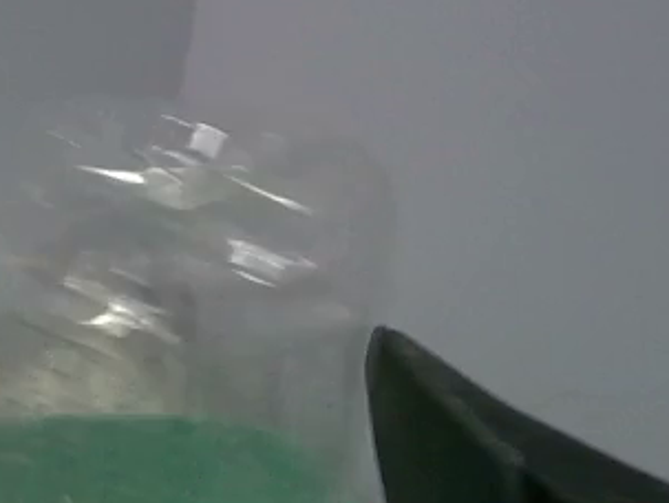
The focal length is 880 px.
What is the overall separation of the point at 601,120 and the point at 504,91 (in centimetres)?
4.8

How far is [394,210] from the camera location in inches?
18.88

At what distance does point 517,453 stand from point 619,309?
12.30 inches

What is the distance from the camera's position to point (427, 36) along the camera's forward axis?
0.42 meters

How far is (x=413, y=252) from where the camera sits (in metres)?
0.48

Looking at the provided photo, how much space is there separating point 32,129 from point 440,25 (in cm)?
24.6

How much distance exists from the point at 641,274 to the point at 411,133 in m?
0.13

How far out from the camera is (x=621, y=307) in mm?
390

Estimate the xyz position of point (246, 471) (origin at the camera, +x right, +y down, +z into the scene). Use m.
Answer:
(-0.029, 0.072, 0.287)

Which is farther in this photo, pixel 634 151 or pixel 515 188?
pixel 515 188

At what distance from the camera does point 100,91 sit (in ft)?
1.70

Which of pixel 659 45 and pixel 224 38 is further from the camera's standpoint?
pixel 224 38

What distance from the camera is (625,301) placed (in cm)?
38.7

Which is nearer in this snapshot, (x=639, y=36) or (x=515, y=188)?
(x=639, y=36)

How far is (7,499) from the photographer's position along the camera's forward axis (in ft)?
0.87

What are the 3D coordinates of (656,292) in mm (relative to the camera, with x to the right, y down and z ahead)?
(128, 16, 375)

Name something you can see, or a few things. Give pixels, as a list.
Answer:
- clear ribbed plastic bottle [177, 239]

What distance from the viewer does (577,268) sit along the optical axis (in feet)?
1.31
